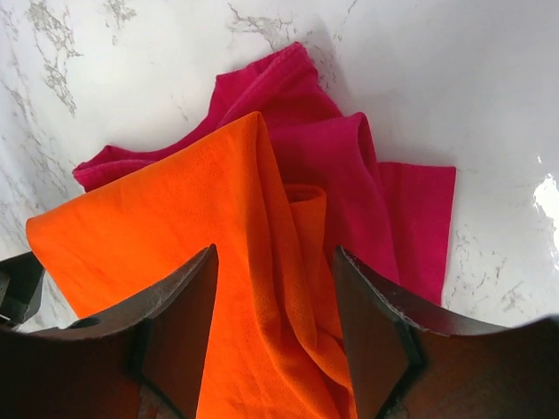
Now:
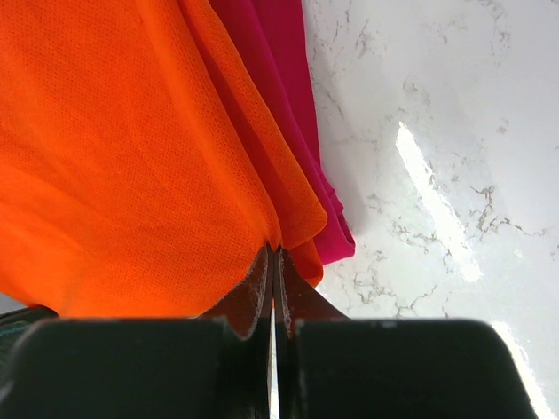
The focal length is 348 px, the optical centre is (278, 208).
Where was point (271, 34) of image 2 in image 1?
[413, 272]
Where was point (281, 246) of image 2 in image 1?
moved
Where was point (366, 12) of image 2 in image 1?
[521, 276]
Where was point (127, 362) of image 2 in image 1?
on the gripper
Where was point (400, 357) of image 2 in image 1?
on the gripper
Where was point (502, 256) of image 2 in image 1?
out of view
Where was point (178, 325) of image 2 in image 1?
on the gripper
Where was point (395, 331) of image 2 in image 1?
on the gripper
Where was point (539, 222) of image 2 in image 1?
out of view
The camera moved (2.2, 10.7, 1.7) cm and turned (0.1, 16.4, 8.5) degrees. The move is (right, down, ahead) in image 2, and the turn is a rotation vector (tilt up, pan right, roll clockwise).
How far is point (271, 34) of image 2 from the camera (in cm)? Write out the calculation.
In image 1: (413, 272)
Lens distortion: small
With the camera's turn undone = (413, 272) rotated by (-0.1, -16.4, -8.5) degrees = (315, 256)
Disparity in y = 256 - 34 = 222 px
Pixels from centre = 256 - 208 = 48 px
Depth = (focal length * move down - pixels from centre * move ahead) / disparity = (348 * 10.7 - 48 * 1.7) / 222 = (3723.6 - 81.6) / 222 = 3642 / 222 = 16.4 cm
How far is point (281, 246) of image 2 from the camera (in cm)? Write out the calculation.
In image 1: it moved, so can't triangulate
Depth ≈ 14.5 cm
